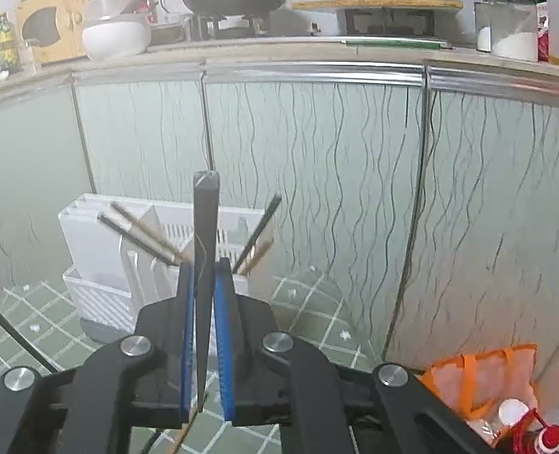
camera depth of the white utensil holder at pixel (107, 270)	0.393 m.
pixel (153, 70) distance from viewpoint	0.756 m.
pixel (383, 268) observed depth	0.761 m.
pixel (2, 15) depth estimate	0.970 m.
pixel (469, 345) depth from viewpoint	0.740 m.
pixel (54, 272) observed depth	0.969 m.
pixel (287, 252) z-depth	0.852 m.
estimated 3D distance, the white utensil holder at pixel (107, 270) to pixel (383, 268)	0.556 m.
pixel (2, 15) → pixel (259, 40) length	1.130 m.
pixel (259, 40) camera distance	0.718 m.
